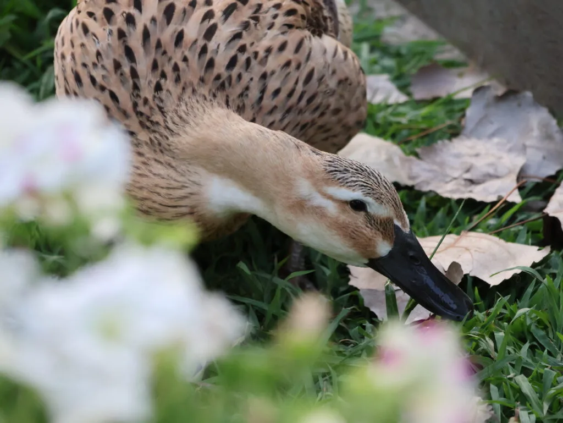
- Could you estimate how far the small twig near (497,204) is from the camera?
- About 68.1 centimeters
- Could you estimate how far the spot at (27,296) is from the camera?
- About 32.1 centimeters
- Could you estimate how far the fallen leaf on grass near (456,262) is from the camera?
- About 60.7 centimeters
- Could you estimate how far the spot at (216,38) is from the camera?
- About 58.6 centimeters
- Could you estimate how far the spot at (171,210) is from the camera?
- About 56.6 centimeters
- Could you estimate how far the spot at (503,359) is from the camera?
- About 55.1 centimeters
